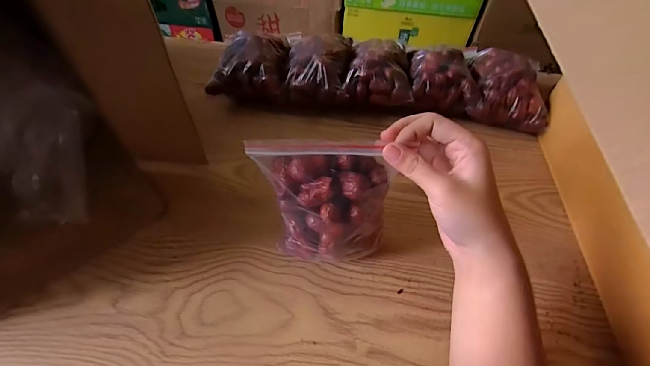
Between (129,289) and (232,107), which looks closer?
(129,289)

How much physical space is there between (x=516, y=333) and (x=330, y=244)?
15.9 cm

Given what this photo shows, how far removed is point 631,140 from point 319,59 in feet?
1.23

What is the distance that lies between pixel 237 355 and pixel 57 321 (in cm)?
18.4

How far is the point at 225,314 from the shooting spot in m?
0.34

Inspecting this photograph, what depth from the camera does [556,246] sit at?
15.80 inches

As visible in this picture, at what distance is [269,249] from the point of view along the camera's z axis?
1.297ft

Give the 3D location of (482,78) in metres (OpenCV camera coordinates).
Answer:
(0.247, -0.164, 0.531)

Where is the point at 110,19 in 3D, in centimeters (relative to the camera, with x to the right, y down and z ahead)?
(-18.9, -14.4, 29.7)

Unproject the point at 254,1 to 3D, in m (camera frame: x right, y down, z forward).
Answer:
(-0.225, -0.577, 1.070)

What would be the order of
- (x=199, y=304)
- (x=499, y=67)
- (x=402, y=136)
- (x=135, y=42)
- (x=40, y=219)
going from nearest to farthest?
(x=402, y=136)
(x=135, y=42)
(x=199, y=304)
(x=40, y=219)
(x=499, y=67)

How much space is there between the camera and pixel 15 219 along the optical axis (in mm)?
380

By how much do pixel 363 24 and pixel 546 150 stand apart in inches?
30.82

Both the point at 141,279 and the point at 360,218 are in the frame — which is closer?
the point at 360,218

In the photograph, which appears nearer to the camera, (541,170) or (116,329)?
(116,329)

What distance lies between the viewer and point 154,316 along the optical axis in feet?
1.12

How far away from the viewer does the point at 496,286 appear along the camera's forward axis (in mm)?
251

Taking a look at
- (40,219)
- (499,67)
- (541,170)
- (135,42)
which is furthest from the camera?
(499,67)

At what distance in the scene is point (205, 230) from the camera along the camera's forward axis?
1.341ft

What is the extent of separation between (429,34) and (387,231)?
0.89m

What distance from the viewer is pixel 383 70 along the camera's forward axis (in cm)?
50.1

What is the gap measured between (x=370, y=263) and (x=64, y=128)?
1.236 ft

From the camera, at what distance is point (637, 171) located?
22.8 centimetres
